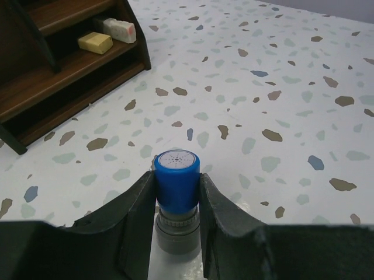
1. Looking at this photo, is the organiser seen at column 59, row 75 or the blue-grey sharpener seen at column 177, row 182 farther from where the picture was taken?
organiser
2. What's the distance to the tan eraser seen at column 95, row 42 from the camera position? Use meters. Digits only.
0.248
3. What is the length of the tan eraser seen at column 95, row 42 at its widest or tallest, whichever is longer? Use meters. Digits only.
0.035
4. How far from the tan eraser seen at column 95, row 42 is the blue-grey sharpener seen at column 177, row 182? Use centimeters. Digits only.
20.4
